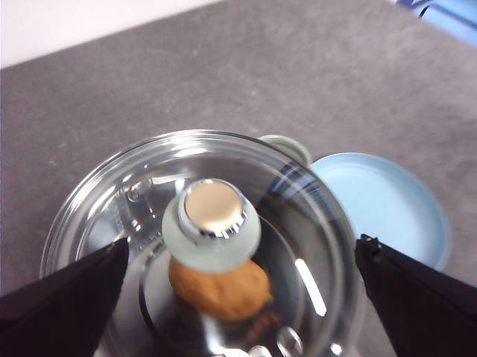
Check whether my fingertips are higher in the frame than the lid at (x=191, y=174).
No
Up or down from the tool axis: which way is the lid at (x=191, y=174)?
Down
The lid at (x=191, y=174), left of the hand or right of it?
Left
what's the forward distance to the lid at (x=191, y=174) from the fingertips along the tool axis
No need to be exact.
Approx. 22 cm
